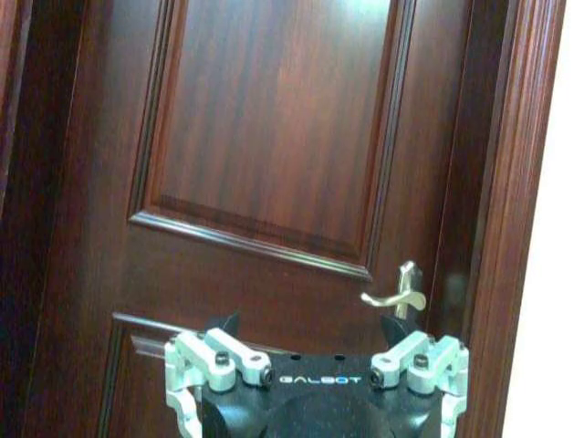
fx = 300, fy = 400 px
The camera is separated from the point at (532, 179) by 18.3 inches.
From the viewpoint of this photo, the point at (477, 82) is 21.1 inches away.
The camera depth at the point at (126, 128) is 20.2 inches.
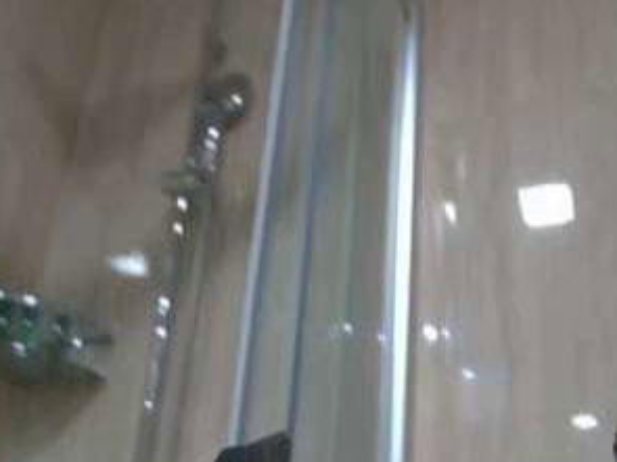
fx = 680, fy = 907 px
The camera is separated from the point at (459, 34) by 56.9 inches.
From the viewpoint of this photo, the point at (390, 208) is 50.8 inches away.
The camera depth at the point at (383, 109) is 52.1 inches.
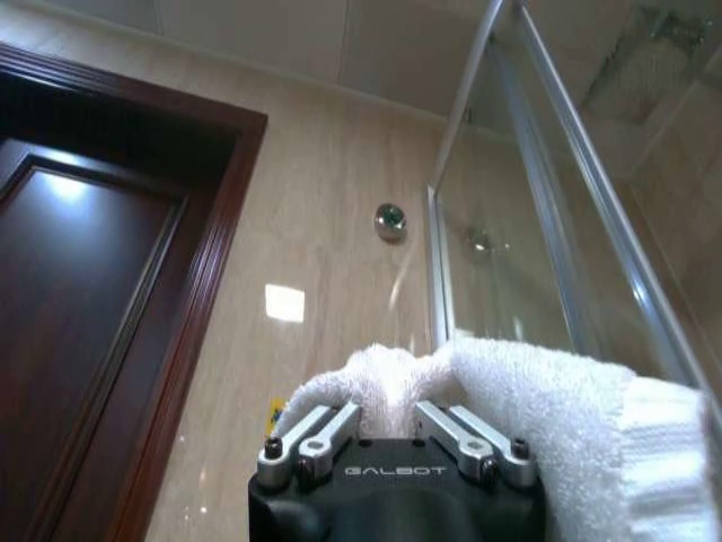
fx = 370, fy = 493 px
The camera is separated from the point at (61, 26) by 49.2 inches.
From the viewpoint of this photo, the point at (386, 162) is 48.1 inches away.
The camera depth at the point at (283, 225) is 38.9 inches.
